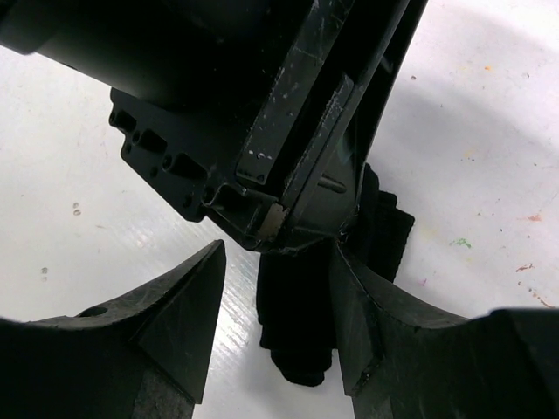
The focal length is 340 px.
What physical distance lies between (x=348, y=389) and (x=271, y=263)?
0.222ft

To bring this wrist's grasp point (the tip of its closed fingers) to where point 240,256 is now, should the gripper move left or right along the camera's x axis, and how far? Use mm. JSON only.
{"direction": "left", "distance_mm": 20}

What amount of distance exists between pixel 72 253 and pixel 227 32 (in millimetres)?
190

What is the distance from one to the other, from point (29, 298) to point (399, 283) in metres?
0.212

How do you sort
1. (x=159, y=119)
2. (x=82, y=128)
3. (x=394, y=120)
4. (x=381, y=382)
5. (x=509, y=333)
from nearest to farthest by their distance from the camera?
1. (x=509, y=333)
2. (x=381, y=382)
3. (x=159, y=119)
4. (x=394, y=120)
5. (x=82, y=128)

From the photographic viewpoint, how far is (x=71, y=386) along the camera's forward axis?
5.1 centimetres

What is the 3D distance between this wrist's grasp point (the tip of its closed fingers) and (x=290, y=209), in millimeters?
69

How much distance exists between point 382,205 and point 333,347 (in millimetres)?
73

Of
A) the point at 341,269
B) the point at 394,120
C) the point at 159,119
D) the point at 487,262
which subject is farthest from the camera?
the point at 394,120

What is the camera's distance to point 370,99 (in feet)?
0.340

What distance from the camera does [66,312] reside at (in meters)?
0.196

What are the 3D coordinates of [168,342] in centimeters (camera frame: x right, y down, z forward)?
(-2.8, 3.2, 8.1)

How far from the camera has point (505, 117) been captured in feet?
0.635

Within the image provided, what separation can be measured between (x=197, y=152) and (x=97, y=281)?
0.159m

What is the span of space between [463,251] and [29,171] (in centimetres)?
27.0

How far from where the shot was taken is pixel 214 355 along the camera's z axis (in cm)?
17.9

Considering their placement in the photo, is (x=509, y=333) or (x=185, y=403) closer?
(x=509, y=333)

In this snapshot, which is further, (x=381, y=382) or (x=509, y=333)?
(x=381, y=382)

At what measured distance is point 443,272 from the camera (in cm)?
17.6

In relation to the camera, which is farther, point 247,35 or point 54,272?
point 54,272

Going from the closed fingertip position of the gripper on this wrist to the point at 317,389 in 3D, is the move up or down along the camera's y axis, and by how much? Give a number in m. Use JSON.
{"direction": "down", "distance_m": 0.072}

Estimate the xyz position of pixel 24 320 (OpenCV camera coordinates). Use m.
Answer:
(-0.157, 0.068, 0.204)

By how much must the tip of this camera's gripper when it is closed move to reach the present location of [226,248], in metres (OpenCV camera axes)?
(-0.028, 0.004, 0.044)

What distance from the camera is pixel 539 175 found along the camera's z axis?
18.3 centimetres

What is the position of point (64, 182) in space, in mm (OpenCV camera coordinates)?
(-143, -17, 219)

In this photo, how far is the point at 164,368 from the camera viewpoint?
7.9cm

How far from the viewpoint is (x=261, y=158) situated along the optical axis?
7.3 centimetres
